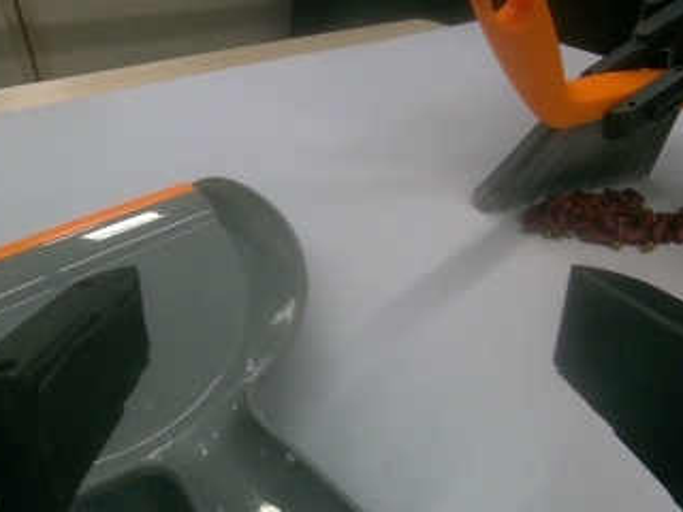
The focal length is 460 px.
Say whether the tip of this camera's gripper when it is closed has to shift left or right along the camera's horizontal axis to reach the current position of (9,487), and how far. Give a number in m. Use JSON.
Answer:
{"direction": "left", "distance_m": 0.044}

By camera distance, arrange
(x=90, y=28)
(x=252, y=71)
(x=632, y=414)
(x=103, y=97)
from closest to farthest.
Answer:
1. (x=632, y=414)
2. (x=103, y=97)
3. (x=252, y=71)
4. (x=90, y=28)

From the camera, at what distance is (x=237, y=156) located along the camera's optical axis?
0.29 metres

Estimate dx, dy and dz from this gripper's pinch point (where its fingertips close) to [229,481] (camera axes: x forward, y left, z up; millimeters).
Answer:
(28, 35, -63)

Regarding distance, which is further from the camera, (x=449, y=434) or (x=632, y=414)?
(x=449, y=434)

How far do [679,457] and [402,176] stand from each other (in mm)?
243

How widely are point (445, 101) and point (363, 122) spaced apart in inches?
3.66

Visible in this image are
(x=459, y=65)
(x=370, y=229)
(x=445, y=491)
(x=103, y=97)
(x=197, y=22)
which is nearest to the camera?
(x=445, y=491)

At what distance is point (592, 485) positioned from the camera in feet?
0.53

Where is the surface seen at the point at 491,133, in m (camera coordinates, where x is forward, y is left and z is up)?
(0.366, -0.115, 0.094)

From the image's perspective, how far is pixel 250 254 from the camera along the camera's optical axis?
0.691 feet

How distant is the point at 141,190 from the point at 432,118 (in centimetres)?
23.2

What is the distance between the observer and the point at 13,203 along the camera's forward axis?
0.23 metres

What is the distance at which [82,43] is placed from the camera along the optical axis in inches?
49.00

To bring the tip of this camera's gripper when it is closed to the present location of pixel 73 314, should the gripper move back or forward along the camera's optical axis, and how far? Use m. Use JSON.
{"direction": "back", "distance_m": 0.045}

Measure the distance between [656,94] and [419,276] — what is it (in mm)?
150

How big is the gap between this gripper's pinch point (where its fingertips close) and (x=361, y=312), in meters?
0.09

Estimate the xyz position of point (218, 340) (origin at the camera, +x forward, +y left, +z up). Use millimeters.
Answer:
(181, 49, -34)

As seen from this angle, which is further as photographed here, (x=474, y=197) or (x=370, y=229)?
(x=474, y=197)

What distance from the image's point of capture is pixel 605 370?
8.2cm

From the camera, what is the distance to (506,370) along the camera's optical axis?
19.2 cm

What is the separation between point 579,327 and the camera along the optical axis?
0.09 meters

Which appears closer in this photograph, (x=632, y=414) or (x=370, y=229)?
(x=632, y=414)

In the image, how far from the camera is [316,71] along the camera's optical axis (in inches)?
16.69

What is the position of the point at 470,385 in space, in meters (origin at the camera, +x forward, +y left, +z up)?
(0.184, -0.050, -0.050)

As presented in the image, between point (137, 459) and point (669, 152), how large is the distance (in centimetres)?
41.9
